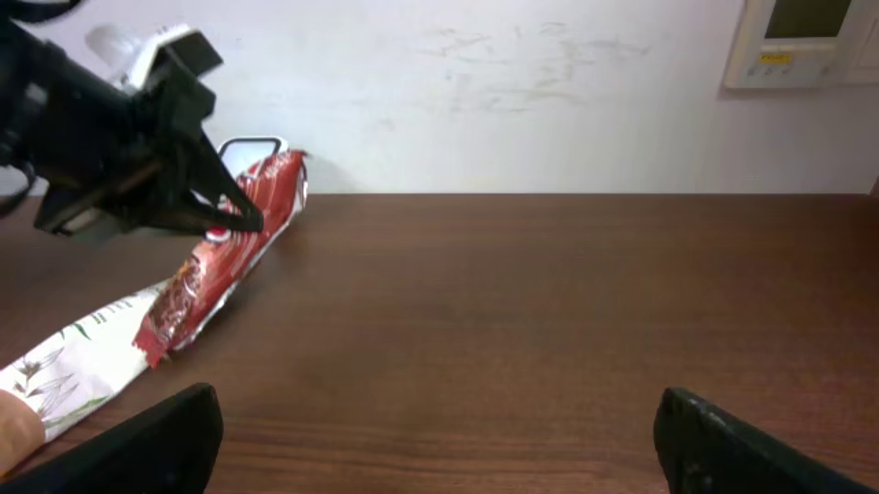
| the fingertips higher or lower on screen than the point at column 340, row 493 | Higher. |
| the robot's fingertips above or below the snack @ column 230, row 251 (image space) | Below. |
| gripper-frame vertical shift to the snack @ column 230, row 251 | 78 mm down. |
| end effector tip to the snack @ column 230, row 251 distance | 301 mm. |
